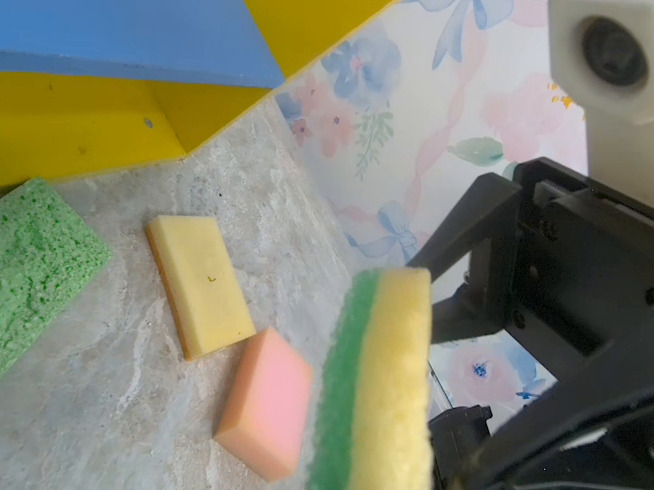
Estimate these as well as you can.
[INFO] approx. length of the yellow sponge seen at column 190, row 250: 115 mm
[INFO] lens-to-small pale sponge seen at column 259, row 433 distance: 351 mm
